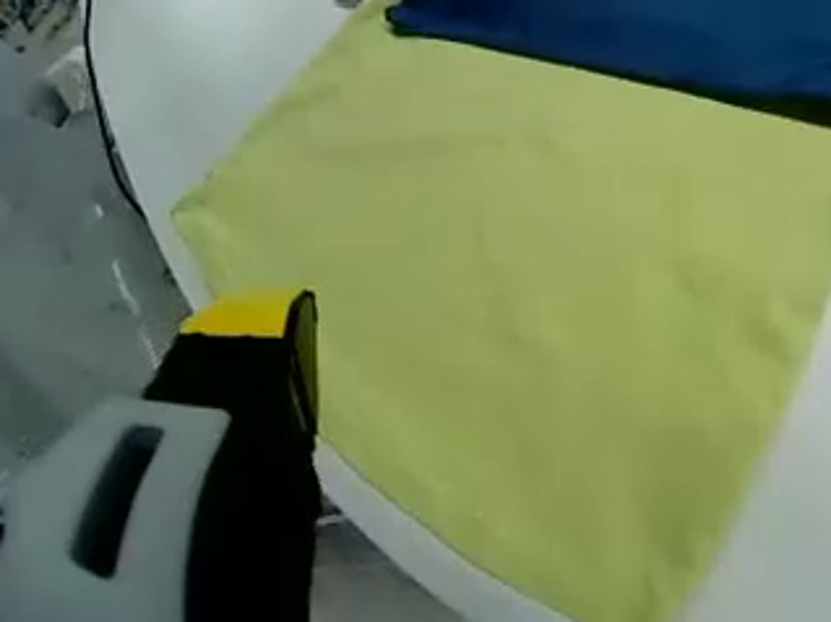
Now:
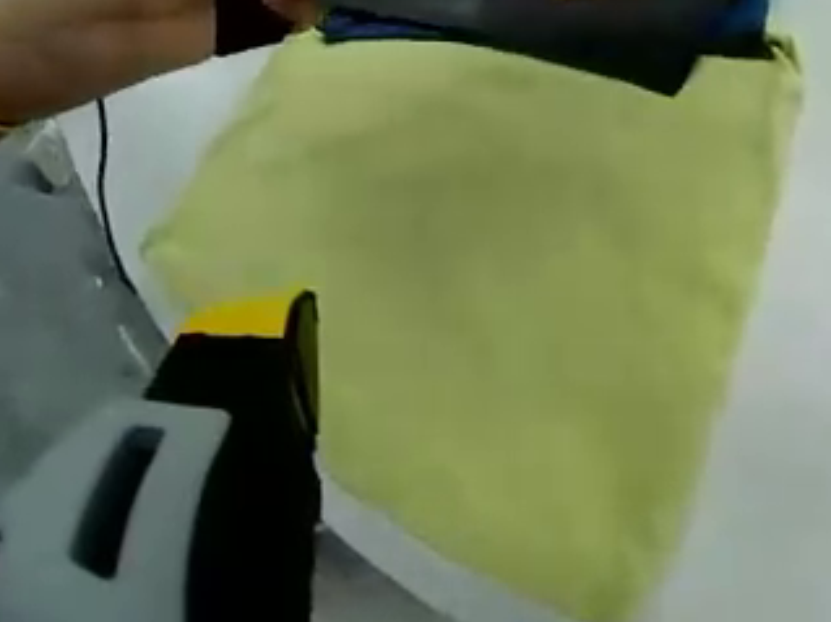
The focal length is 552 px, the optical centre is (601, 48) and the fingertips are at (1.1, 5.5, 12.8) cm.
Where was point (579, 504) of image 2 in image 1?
[611, 530]
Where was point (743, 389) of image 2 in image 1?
[793, 442]
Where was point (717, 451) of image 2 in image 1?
[759, 499]
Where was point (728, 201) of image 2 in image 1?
[794, 260]
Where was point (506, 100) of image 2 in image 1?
[581, 122]
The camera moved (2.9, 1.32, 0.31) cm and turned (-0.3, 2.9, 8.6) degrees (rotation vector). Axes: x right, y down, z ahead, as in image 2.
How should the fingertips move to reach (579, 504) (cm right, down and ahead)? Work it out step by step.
Same point in image 1: (611, 530)
Lens distortion: too large to triangulate
Depth by eye ≈ 13.2 cm
Right of the camera ≈ -0.7 cm
Down from the camera ≈ 14.6 cm
Offset = (right, down, depth) − fingertips = (-0.7, 14.6, 13.2) − (1.1, 5.5, 12.8) = (-1.8, 9.1, 0.4) cm
Between the fingers? no
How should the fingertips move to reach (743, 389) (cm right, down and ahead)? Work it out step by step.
Same point in image 1: (793, 442)
Lens distortion: too large to triangulate
Depth by eye ≈ 14.7 cm
Right of the camera ≈ 4.5 cm
Down from the camera ≈ 10.8 cm
Offset = (right, down, depth) − fingertips = (4.5, 10.8, 14.7) − (1.1, 5.5, 12.8) = (3.4, 5.3, 1.9) cm
Between the fingers? no
